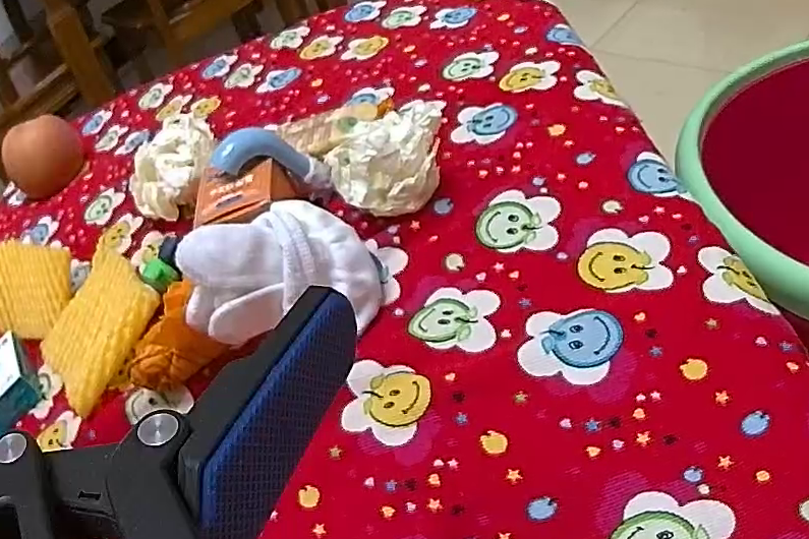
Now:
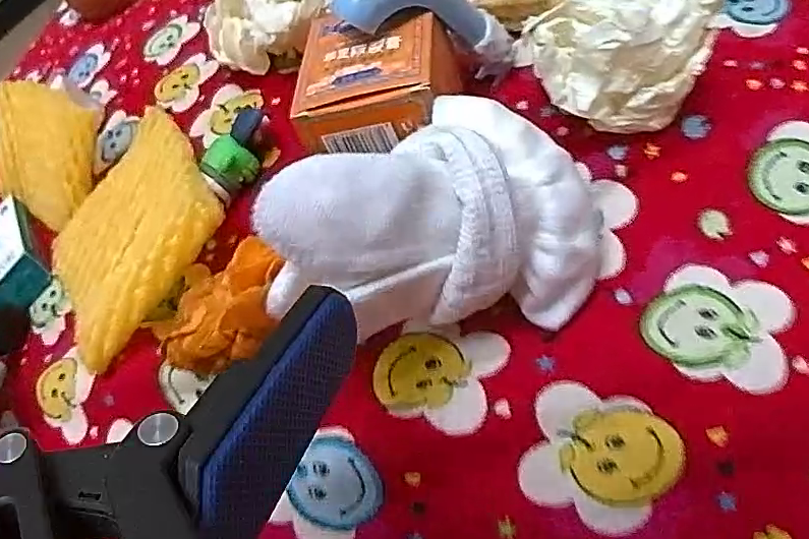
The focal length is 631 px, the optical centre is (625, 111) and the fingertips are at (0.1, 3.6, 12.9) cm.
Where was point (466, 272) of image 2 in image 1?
[290, 289]
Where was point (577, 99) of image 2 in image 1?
[357, 196]
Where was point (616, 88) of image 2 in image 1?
[378, 186]
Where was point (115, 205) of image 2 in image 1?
[84, 311]
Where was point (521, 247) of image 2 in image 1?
[322, 276]
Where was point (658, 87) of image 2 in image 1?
[404, 182]
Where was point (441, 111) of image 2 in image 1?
[273, 208]
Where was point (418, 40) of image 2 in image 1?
[263, 175]
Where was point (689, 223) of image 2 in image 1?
[439, 264]
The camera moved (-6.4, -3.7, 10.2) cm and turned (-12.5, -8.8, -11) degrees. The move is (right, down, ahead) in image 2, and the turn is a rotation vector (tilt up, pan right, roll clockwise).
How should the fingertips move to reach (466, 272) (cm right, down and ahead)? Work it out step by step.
Match in image 1: (290, 289)
Lens distortion: too large to triangulate
Depth by eye: about 12.8 cm
Right of the camera: about -3.4 cm
Down from the camera: about 3.4 cm
From the fingertips = (right, down, depth) - fingertips = (-3.4, 3.4, 12.8) - (0.1, 3.6, 12.9) = (-3.5, -0.2, -0.1) cm
Between the fingers? maybe
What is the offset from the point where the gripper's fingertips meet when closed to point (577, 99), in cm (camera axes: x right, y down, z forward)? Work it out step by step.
Match in image 1: (357, 196)
Lens distortion: too large to triangulate
Depth by eye: about 17.3 cm
Right of the camera = (x - centre x) * depth / focal length = (577 - 625) * 17.3 / 631 = -1.3 cm
Down from the camera = (y - centre y) * depth / focal length = (99 - 111) * 17.3 / 631 = -0.3 cm
From the fingertips = (right, down, depth) - fingertips = (-1.3, -0.3, 17.3) - (0.1, 3.6, 12.9) = (-1.4, -3.9, 4.4) cm
Between the fingers? no
